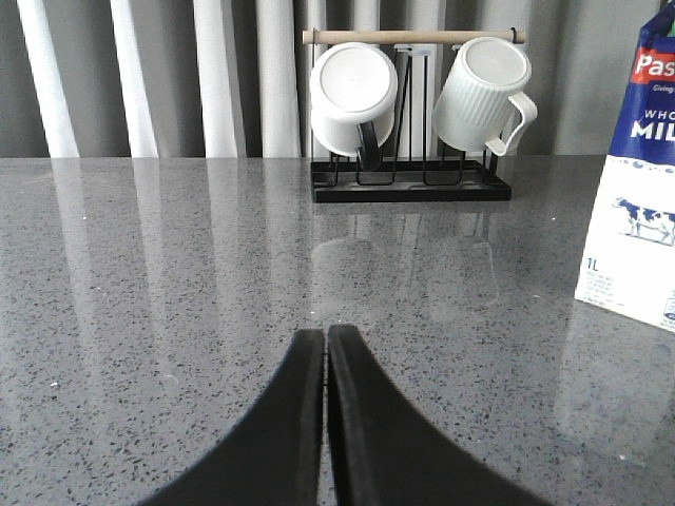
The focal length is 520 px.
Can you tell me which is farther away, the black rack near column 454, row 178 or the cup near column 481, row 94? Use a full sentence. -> Of the black rack near column 454, row 178 and the cup near column 481, row 94, the one with the larger depth is the black rack.
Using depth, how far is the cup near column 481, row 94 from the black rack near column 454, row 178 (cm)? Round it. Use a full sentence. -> The actual distance between the cup near column 481, row 94 and the black rack near column 454, row 178 is close to 15cm.
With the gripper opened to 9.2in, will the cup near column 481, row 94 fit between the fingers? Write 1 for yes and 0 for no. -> 1
